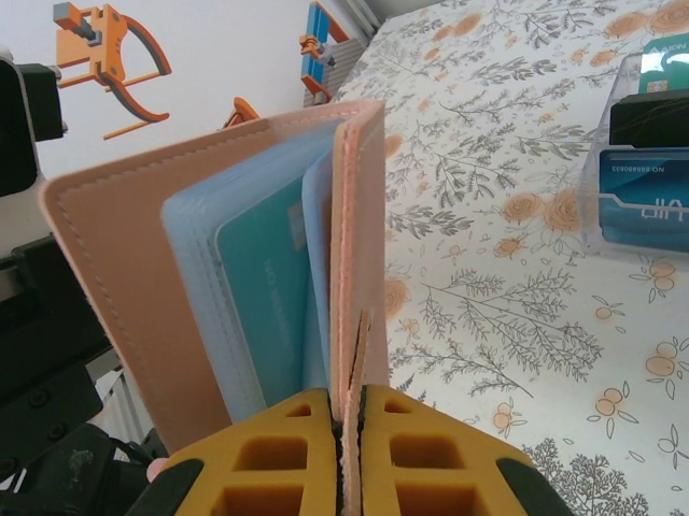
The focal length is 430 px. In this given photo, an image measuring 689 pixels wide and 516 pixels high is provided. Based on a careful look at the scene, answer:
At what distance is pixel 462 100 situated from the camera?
479mm

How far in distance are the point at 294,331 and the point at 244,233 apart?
0.092 feet

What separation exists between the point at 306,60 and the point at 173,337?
773 mm

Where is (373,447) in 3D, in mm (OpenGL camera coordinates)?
(4, -30, -67)

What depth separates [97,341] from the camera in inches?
6.42

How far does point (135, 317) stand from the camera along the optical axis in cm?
9.9

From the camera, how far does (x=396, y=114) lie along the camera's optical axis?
21.89 inches

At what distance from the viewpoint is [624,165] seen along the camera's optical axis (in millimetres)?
255

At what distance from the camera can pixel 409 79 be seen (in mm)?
583

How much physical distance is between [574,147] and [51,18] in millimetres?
659

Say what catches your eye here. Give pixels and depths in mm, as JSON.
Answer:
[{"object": "credit cards", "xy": [264, 290], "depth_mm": 85}]

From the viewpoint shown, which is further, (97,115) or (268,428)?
(97,115)

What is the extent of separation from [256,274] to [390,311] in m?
0.314

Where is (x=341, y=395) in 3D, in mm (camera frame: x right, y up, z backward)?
(-1, -25, -76)

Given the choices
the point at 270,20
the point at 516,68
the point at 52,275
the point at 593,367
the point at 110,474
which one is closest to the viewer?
the point at 52,275

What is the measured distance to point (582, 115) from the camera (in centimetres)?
35.6

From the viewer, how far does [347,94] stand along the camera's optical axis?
69.3 cm

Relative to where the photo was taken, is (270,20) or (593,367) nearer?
(593,367)
